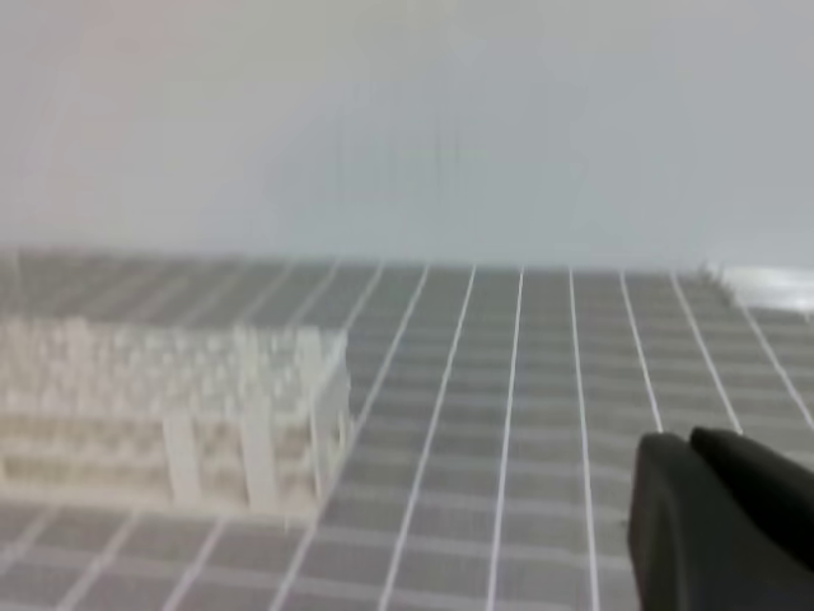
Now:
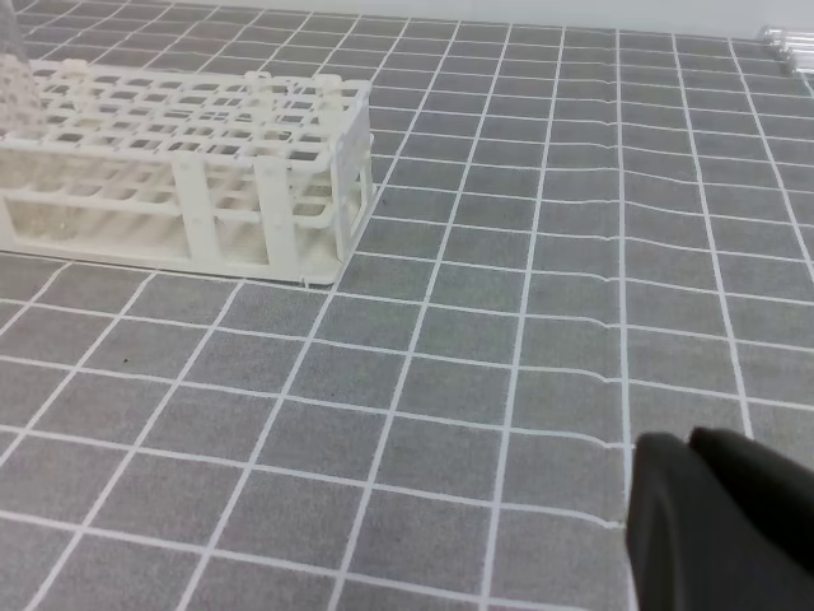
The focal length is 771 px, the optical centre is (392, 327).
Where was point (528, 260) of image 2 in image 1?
[499, 490]
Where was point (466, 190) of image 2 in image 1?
[438, 425]
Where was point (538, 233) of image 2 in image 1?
[508, 463]
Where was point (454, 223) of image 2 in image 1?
[428, 455]
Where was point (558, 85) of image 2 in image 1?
[520, 323]
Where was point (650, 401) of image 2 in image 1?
out of view
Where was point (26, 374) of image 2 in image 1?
out of view
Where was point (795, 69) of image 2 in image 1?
[736, 302]
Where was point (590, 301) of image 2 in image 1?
[561, 532]
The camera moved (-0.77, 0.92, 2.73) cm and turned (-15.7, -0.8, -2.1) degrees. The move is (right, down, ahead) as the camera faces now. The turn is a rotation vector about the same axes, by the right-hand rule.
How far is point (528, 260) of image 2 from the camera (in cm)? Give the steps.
Match in image 1: (499, 490)
Lens distortion: small
With the camera's turn undone = (499, 490) rotated by (15.7, 0.8, 2.1) degrees = (506, 280)
Shift in x = 506 - 528 = -22 px
Pixels from centre = 506 - 392 = 114 px
Depth = (focal length · move right - pixels from centre · move ahead) / shift = (771 · (-0.77) - 114 · 2.73) / (-22) = (-593.67 - 311.22) / (-22) = -904.89 / (-22) = 41.1 cm
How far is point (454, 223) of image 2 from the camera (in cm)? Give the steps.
Match in image 1: (428, 455)
Lens distortion: small
With the camera's turn undone = (428, 455) rotated by (15.7, 0.8, 2.1) degrees = (438, 244)
Shift in y = 244 - 223 = 21 px
Pixels from centre = 244 - 327 = -83 px
Depth = (focal length · move down - pixels from centre · move ahead) / shift = (771 · 0.92 - (-83) · 2.73) / 21 = (709.32 - (-226.59)) / 21 = 935.91 / 21 = 44.6 cm
